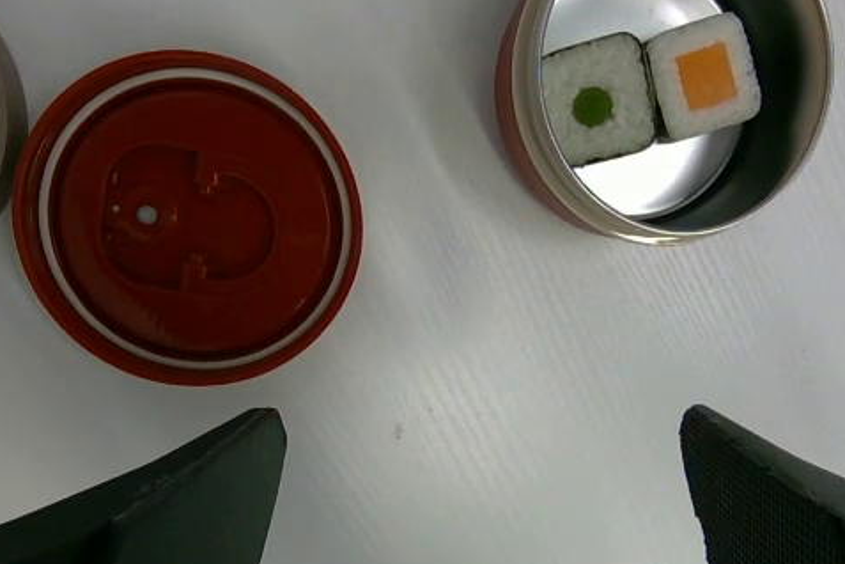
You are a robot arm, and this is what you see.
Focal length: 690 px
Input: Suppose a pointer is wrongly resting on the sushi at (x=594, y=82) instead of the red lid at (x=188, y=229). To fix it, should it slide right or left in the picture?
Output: Left
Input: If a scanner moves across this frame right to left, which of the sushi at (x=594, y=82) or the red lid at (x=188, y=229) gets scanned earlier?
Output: The sushi
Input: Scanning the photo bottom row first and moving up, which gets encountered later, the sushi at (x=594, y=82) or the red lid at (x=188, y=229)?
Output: The sushi
